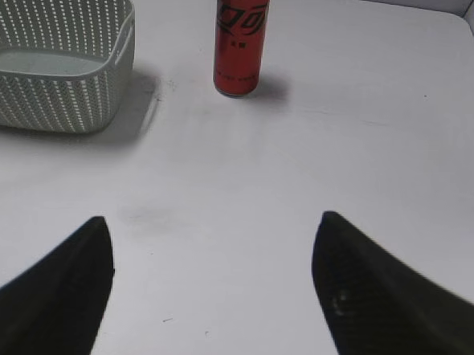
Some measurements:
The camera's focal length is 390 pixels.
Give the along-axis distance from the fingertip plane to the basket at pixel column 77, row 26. The fingertips would draw even with the basket at pixel column 77, row 26 after a forward move of 40.2 cm.
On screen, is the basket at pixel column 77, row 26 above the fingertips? Yes.
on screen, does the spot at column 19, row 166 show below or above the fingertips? In the picture, the spot at column 19, row 166 is above the fingertips.
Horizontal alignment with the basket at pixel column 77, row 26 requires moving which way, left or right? Aligning the TCP with the basket at pixel column 77, row 26 requires a shift to the left.
